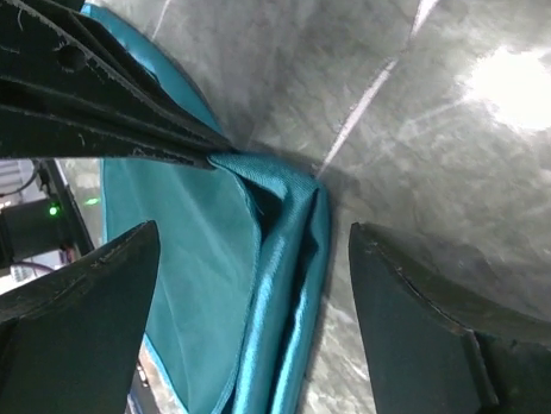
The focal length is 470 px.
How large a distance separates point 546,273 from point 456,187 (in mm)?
28

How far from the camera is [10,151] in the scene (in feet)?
0.443

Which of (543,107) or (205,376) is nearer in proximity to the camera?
(543,107)

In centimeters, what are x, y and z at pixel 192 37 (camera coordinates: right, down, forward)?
(-3.8, -7.8, 20.9)

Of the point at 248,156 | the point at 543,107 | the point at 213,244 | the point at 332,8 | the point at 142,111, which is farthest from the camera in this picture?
the point at 213,244

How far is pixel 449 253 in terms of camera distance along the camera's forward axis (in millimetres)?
127

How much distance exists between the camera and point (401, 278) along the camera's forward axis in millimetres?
97

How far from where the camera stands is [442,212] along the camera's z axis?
125 mm

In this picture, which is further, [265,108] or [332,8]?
[265,108]

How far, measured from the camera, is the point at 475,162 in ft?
0.371

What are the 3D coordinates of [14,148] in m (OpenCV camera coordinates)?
(-0.077, -0.017, 0.136)

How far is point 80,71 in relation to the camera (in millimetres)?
138

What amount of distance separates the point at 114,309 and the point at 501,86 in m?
0.101

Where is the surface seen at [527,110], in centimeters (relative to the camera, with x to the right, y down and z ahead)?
(5.4, -2.1, 10.0)

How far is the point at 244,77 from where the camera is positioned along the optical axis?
0.602 feet

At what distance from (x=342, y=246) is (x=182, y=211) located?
0.118 meters

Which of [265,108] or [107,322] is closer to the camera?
[107,322]

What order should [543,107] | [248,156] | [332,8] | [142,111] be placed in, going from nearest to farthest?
[543,107] < [332,8] < [142,111] < [248,156]

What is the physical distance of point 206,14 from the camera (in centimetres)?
19.5

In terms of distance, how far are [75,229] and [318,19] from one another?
0.443 meters

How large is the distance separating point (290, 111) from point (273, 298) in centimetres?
7.0

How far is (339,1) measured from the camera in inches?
5.26

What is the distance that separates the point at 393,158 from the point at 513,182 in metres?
0.035
